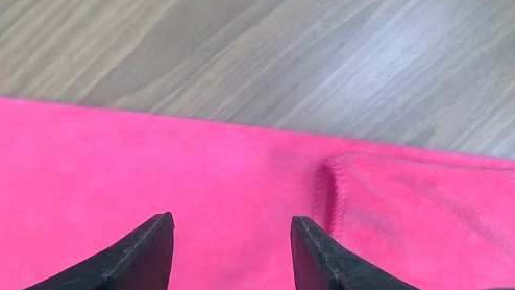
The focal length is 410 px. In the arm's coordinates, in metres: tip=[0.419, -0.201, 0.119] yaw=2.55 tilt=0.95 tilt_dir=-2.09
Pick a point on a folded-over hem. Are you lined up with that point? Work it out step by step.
Folded-over hem: pixel (333, 184)
Where the gripper would land, going straight down: (255, 213)
Gap right in the image ≈ 0.047 m
Gap up in the image ≈ 0.017 m
Image right, in the arm's axes = (cos(yaw), sin(yaw)) = (cos(2.55), sin(2.55)) = (-0.830, 0.558)
Image up, in the arm's axes = (-sin(yaw), cos(yaw)) = (-0.558, -0.830)
Move = gap right · image right + gap up · image up = 0.047 · (-0.830, 0.558) + 0.017 · (-0.558, -0.830) = (-0.048, 0.012) m
New position = tip + move = (0.419, -0.201) + (-0.048, 0.012) = (0.371, -0.189) m
Distance to move = √((-0.048)² + 0.012²) = 0.049 m
Lined up (within 0.02 m)? 0.049 ≥ 0.02, so no
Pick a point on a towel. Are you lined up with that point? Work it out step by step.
Towel: pixel (78, 184)
Where the gripper would land, going straight down: (255, 213)
Gap right in the image ≈ -0.115 m
Gap up in the image ≈ 0.019 m
Image right, in the arm's axes = (cos(yaw), sin(yaw)) = (cos(2.55), sin(2.55)) = (-0.830, 0.558)
Image up, in the arm's axes = (-sin(yaw), cos(yaw)) = (-0.558, -0.830)
Move = gap right · image right + gap up · image up = -0.115 · (-0.830, 0.558) + 0.019 · (-0.558, -0.830) = (0.085, -0.080) m
New position = tip + move = (0.419, -0.201) + (0.085, -0.080) = (0.504, -0.281) m
Distance to move = √(0.085² + (-0.080)²) = 0.117 m
Lined up (within 0.02 m)? 0.117 ≥ 0.02, so no
